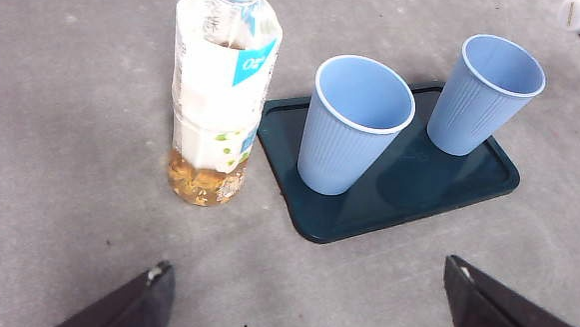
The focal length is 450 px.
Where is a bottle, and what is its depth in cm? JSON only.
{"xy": [229, 32], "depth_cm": 25.2}
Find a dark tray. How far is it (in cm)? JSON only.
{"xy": [415, 181], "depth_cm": 45.4}
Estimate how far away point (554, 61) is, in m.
0.670
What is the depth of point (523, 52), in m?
0.449
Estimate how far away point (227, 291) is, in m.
0.346
